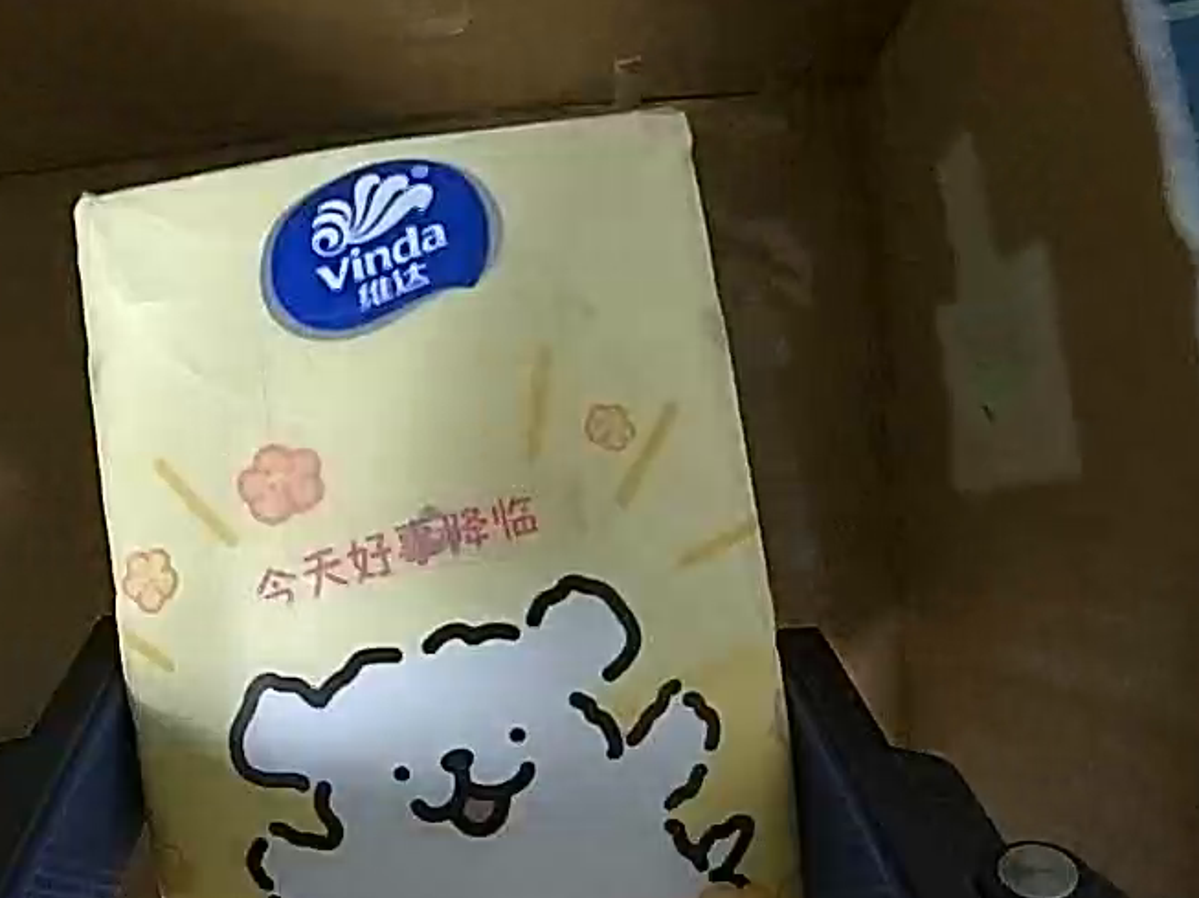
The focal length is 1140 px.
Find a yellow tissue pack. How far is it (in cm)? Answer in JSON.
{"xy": [448, 649], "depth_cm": 11.2}
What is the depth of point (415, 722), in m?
0.11
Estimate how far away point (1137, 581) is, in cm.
10.7
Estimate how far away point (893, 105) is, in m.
0.18
